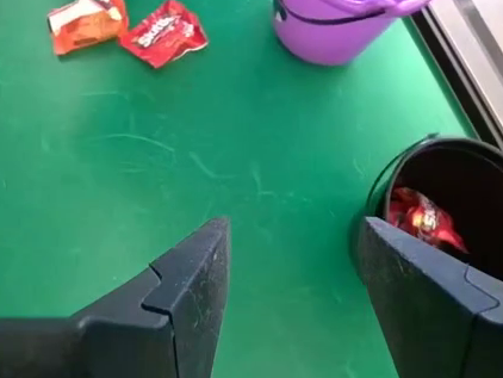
Give the distance from the end effector fingertips to the red candy located at (168, 36). Answer in centimetres. Roughly is fine.
36
From this vantage point, how far off is the red-wrapped candy located at (417, 217)? Answer in centimetres. Roughly is fine.
34
Is the red-wrapped candy located at (417, 217) located on the left relative to the gripper in this image?
No
